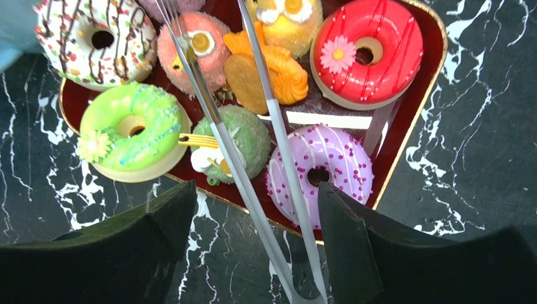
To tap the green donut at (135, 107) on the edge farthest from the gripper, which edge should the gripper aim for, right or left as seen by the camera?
left
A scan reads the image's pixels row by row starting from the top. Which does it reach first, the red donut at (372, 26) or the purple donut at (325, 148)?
the red donut
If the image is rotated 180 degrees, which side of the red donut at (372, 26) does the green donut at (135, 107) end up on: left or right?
right
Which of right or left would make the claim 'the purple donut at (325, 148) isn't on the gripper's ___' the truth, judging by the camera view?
left
